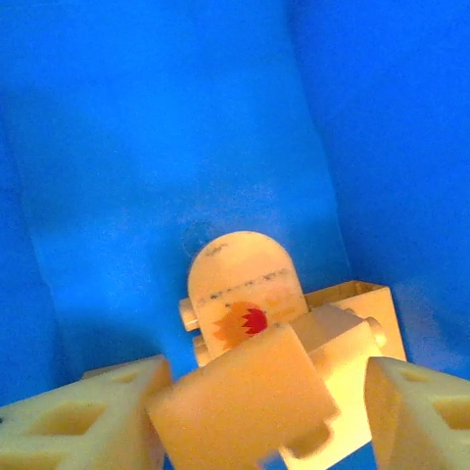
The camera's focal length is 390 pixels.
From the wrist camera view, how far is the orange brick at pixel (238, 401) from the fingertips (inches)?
The fingertips are 0.7 inches from the orange brick at pixel (238, 401).
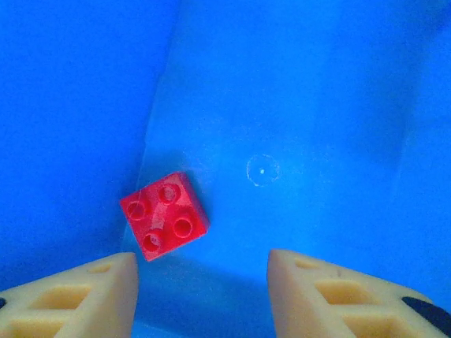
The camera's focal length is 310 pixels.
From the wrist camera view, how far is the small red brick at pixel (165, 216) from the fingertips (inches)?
The fingertips are 2.1 inches from the small red brick at pixel (165, 216).
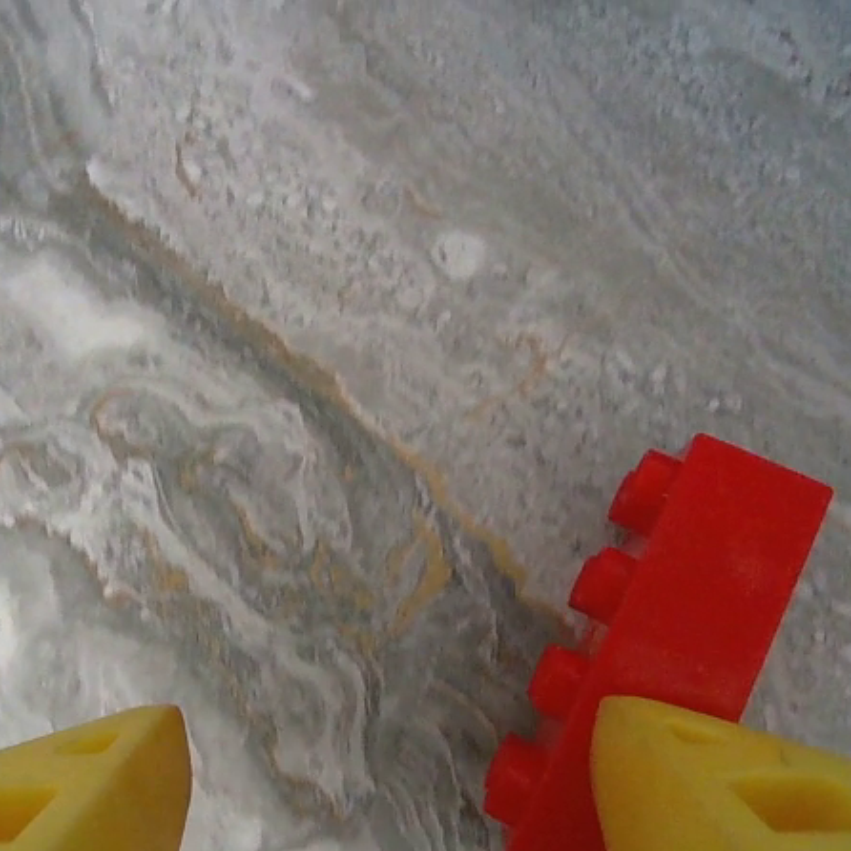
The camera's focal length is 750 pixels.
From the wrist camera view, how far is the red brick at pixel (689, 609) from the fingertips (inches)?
The fingertips are 1.7 inches from the red brick at pixel (689, 609).
